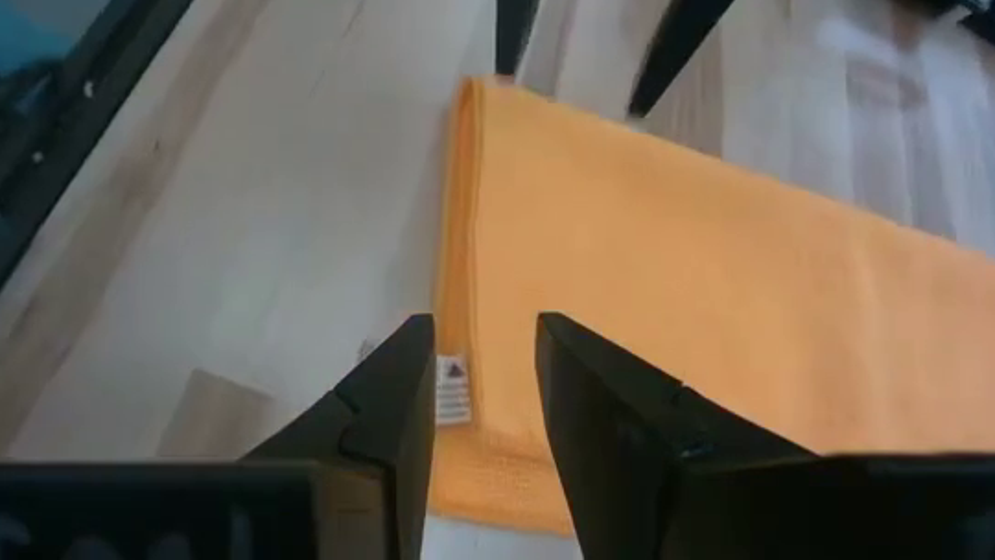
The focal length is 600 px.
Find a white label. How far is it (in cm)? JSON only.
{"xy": [450, 385], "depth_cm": 19.3}
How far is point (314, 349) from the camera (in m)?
0.182
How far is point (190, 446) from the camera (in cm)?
16.1
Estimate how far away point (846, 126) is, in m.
0.332
